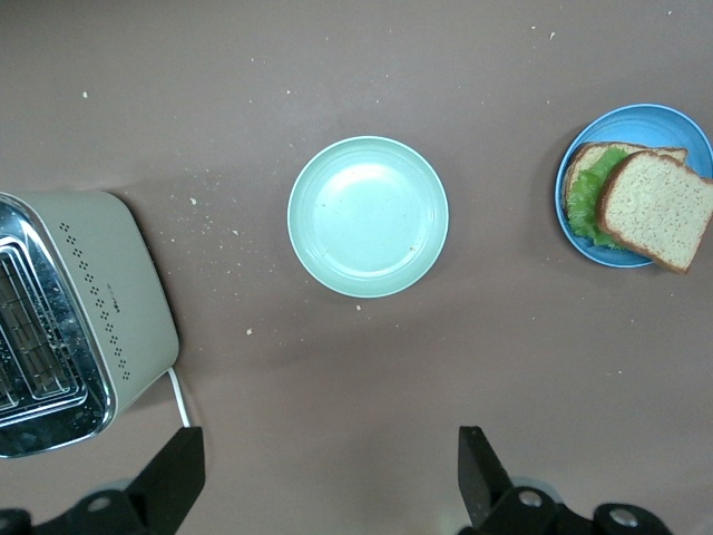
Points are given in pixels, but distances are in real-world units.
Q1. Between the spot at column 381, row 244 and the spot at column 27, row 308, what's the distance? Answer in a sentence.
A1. The distance separating the spot at column 381, row 244 and the spot at column 27, row 308 is roughly 0.374 m.

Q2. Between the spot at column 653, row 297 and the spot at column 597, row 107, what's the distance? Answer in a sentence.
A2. The distance separating the spot at column 653, row 297 and the spot at column 597, row 107 is roughly 0.262 m.

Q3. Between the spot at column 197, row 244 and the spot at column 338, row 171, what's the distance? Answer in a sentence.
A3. The distance separating the spot at column 197, row 244 and the spot at column 338, row 171 is roughly 0.204 m.

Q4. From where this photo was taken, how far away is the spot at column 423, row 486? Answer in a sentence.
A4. The spot at column 423, row 486 appears at a camera distance of 0.626 m.

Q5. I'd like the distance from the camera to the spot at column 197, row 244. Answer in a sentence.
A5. The picture puts the spot at column 197, row 244 at a depth of 0.556 m.

